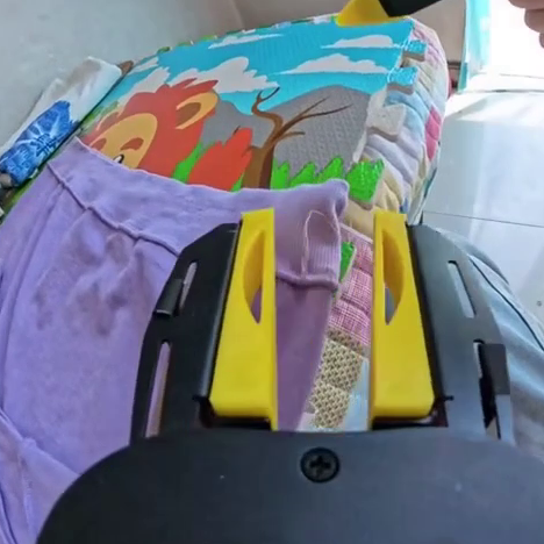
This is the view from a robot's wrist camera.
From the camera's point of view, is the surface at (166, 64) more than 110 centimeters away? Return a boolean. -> False
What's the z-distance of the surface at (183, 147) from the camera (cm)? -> It's roughly 45.0 centimeters from the lens.
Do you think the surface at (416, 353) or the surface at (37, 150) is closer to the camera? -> That's the surface at (416, 353).
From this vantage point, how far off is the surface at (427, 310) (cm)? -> The camera is 7.8 centimeters from the surface at (427, 310).
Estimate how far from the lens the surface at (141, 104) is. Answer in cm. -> The depth is 60.7 centimeters.
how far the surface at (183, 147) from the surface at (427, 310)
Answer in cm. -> Estimated: 45.1 centimeters.
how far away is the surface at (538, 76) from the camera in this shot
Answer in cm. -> Roughly 124.8 centimeters from the viewpoint.
